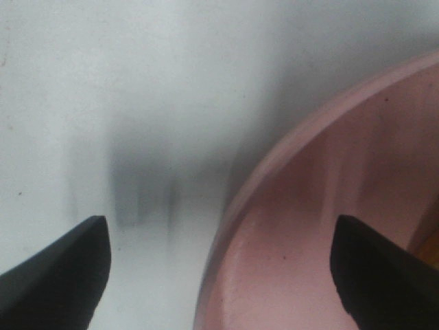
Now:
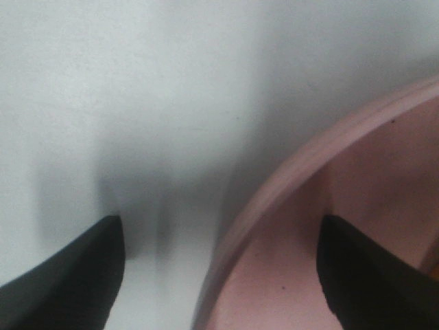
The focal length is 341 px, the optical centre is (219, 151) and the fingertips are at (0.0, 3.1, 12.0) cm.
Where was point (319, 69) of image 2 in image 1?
[319, 49]
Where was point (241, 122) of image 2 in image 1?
[248, 100]
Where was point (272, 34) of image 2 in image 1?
[276, 16]
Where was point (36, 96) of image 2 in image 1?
[63, 73]
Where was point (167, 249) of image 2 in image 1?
[177, 214]
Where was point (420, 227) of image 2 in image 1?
[412, 202]
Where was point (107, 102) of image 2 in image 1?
[126, 80]
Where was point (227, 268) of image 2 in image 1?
[230, 237]
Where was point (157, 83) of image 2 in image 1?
[171, 62]
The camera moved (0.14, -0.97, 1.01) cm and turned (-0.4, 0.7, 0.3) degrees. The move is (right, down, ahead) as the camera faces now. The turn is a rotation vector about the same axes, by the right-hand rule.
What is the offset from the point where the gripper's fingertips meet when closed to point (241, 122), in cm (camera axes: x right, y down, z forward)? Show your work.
Same point in image 1: (248, 100)
Lens distortion: small
Corrected for the turn = (248, 100) rotated by (0.4, -0.7, -0.3) degrees = (244, 97)
Disparity in y = 97 - 122 = -25 px
Pixels from centre = 97 - 151 = -54 px
Depth = (focal length * move down - pixels from centre * move ahead) / disparity = (341 * (-0.97) - (-54) * 1.01) / (-25) = (-330.77 - (-54.54)) / (-25) = -276.23 / (-25) = 11.0 cm
Right of the camera = (x - centre x) * depth / focal length = (241 - 219) * 11.0 / 341 = 0.7 cm
Down from the camera = (y - centre y) * depth / focal length = (122 - 151) * 11.0 / 341 = -0.9 cm
Offset = (right, down, depth) - fingertips = (0.7, -0.9, 11.0) - (0.0, 3.1, 12.0) = (0.7, -4.0, -1.0) cm
If I closed now, would that point be between the fingertips? no
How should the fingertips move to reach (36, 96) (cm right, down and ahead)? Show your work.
Same point in image 1: (63, 73)
Lens distortion: small
Corrected for the turn = (63, 73) rotated by (0.4, -0.7, -0.3) degrees = (57, 71)
Disparity in y = 71 - 96 = -25 px
Pixels from centre = 71 - 151 = -80 px
Depth = (focal length * move down - pixels from centre * move ahead) / disparity = (341 * (-0.97) - (-80) * 1.01) / (-25) = (-330.77 - (-80.8)) / (-25) = -249.97 / (-25) = 10.0 cm
Right of the camera = (x - centre x) * depth / focal length = (36 - 219) * 10.0 / 341 = -5.4 cm
Down from the camera = (y - centre y) * depth / focal length = (96 - 151) * 10.0 / 341 = -1.6 cm
Offset = (right, down, depth) - fingertips = (-5.4, -1.6, 10.0) - (0.0, 3.1, 12.0) = (-5.4, -4.7, -2.0) cm
If I closed now, would that point be between the fingertips? no
